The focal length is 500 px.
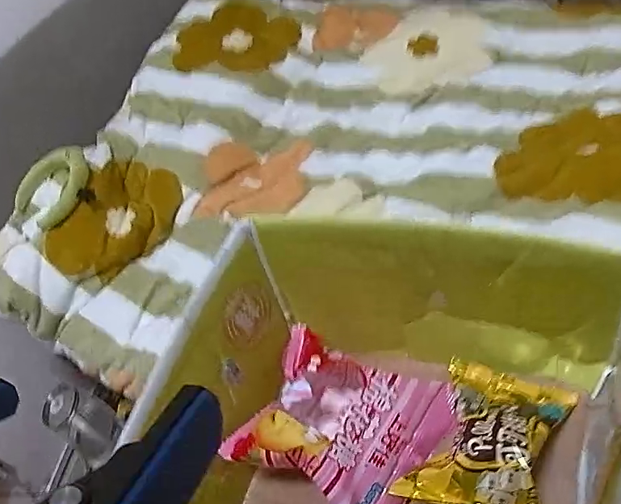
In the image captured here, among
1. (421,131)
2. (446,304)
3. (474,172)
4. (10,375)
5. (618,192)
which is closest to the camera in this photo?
(446,304)

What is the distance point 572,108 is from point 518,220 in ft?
0.87

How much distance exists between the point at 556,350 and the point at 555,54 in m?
0.76

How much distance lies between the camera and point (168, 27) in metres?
1.24

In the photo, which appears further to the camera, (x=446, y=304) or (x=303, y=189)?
(x=303, y=189)

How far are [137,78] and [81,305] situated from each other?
0.55 m

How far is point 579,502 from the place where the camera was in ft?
0.74

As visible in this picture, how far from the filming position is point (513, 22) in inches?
35.44

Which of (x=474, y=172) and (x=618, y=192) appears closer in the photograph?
(x=618, y=192)

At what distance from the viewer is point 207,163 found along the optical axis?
901mm

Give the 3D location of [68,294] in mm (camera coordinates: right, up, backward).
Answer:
(-449, -76, -827)

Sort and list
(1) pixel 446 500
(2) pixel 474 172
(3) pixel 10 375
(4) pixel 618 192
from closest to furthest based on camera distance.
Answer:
(1) pixel 446 500, (4) pixel 618 192, (2) pixel 474 172, (3) pixel 10 375

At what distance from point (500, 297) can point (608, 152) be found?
1.642ft

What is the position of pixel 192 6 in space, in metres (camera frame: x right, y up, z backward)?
(-0.342, 0.635, -1.173)

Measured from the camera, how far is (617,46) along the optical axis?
753 mm

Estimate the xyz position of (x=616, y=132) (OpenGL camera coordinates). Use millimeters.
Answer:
(457, 187, -633)

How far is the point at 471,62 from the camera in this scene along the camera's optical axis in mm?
871

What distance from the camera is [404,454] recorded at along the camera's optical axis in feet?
0.93

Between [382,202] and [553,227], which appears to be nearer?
[553,227]

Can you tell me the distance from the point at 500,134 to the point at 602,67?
26.6 centimetres

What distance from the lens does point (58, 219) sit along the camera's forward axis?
844 mm

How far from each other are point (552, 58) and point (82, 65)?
42.45 inches

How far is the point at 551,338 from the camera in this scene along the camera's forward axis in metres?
0.28
